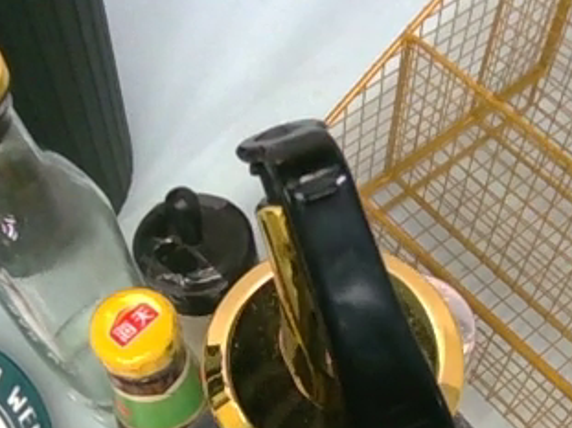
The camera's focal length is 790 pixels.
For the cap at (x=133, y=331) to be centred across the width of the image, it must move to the right.
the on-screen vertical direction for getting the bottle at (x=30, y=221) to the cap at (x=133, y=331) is down
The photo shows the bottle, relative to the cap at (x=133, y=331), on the left.
